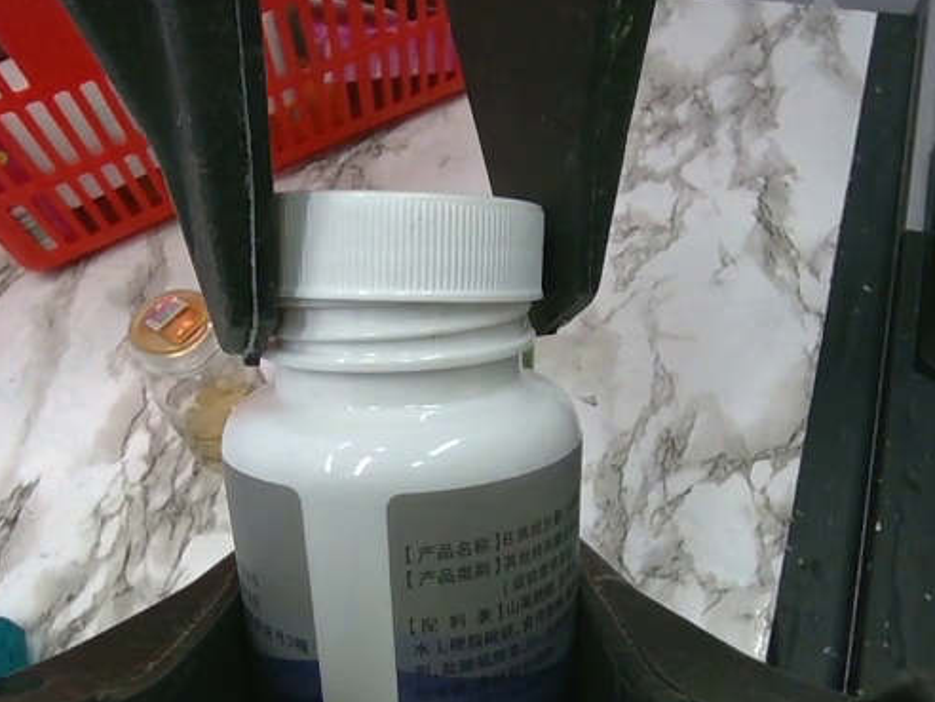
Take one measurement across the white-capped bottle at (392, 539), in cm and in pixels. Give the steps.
Real size ≈ 4.5 cm
Edge pixels: (233, 534), (575, 545)
Size in the image = sqrt((575 - 233)^2 + (545 - 534)^2) = 342 px
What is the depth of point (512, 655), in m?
0.094
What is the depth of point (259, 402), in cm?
9.5
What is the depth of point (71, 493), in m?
0.392
